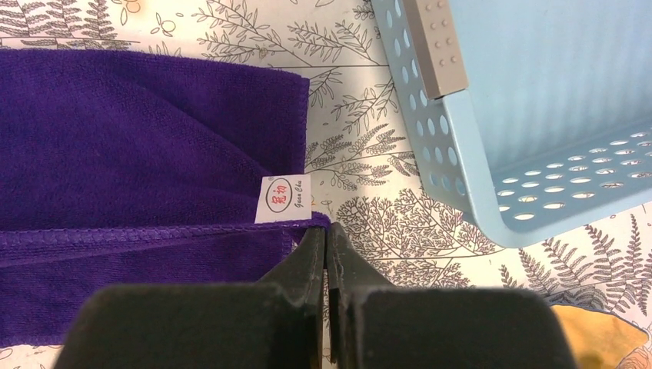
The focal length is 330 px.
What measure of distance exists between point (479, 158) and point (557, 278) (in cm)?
16.7

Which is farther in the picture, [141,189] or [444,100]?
[141,189]

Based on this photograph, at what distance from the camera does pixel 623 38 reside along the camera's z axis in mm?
215

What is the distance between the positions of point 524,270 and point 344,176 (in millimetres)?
142

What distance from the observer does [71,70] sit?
16.7 cm

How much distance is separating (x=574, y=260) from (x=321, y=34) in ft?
0.749

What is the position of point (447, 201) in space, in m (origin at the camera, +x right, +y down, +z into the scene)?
(0.062, 0.007, 0.176)

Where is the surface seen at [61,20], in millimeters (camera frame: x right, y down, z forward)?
(-139, -88, 172)

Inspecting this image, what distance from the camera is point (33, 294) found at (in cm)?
18.0

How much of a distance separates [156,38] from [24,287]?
0.152 meters

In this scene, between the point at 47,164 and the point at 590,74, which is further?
the point at 590,74

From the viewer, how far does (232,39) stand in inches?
7.26

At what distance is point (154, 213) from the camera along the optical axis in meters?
0.173

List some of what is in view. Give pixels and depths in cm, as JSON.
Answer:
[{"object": "white label", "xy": [281, 199], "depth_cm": 14.5}]

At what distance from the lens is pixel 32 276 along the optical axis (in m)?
0.179

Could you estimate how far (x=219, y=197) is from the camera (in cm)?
17.7

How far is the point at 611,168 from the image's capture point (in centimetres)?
16.6

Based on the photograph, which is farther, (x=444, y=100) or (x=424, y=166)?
(x=424, y=166)
